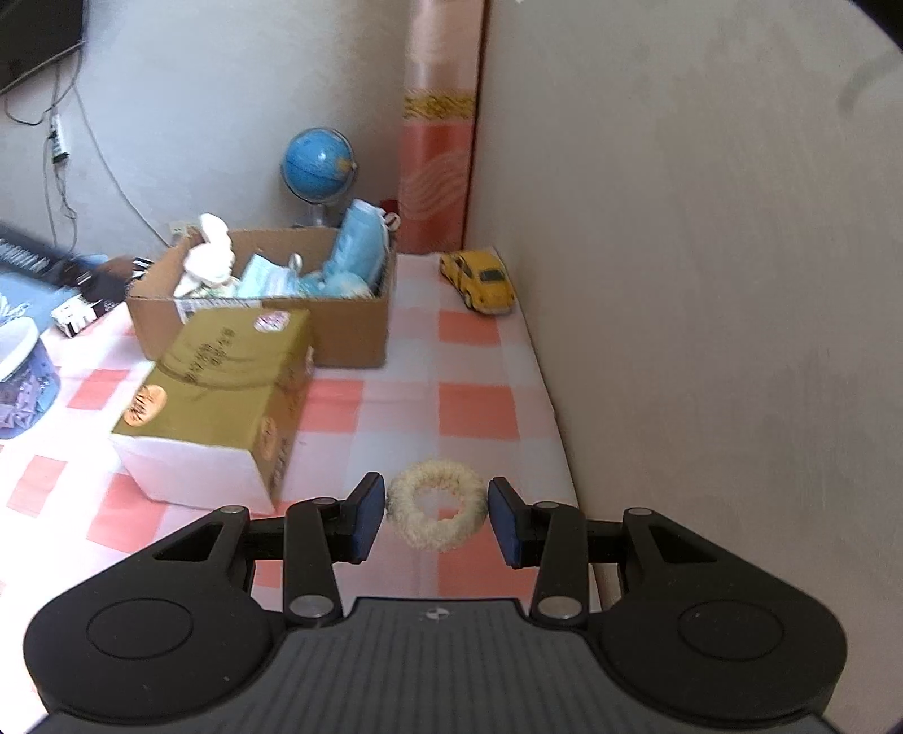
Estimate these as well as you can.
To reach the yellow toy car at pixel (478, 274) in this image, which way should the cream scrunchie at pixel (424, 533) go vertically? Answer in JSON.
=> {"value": "up"}
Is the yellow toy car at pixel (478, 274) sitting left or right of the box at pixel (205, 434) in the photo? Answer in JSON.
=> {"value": "right"}
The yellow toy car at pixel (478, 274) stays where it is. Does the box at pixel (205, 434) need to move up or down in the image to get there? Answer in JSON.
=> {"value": "up"}
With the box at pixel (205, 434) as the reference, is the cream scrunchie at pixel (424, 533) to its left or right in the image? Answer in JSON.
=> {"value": "right"}
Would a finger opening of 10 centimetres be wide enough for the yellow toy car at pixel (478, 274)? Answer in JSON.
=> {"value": true}
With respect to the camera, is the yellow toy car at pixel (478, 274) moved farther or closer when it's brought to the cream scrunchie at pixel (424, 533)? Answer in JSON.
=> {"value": "closer"}
